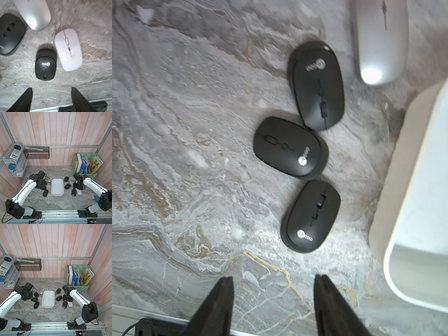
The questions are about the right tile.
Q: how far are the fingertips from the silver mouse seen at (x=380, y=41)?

25.3 cm

